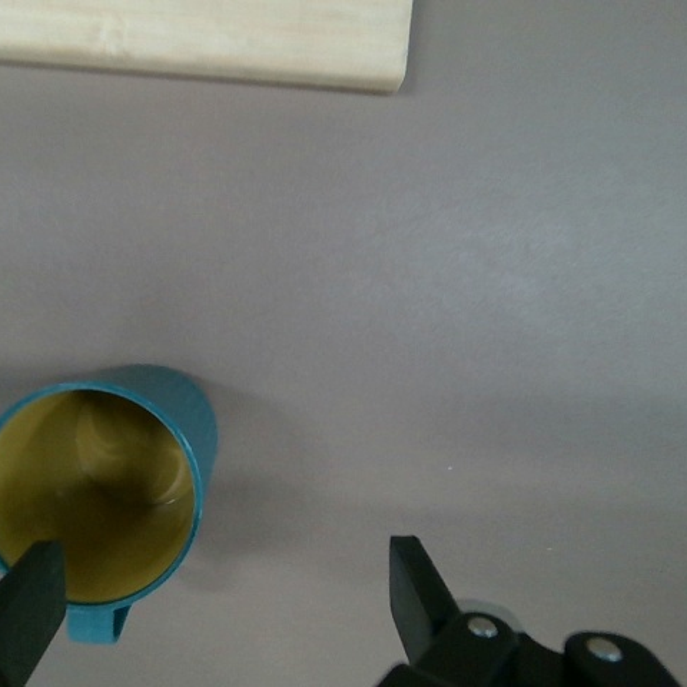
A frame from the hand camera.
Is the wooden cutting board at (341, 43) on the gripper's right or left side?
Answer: right
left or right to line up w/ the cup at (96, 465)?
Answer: left
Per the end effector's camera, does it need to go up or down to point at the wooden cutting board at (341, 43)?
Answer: up
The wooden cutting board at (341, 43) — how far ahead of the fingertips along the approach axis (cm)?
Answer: 11.4
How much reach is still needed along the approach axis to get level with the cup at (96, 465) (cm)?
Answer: 11.9
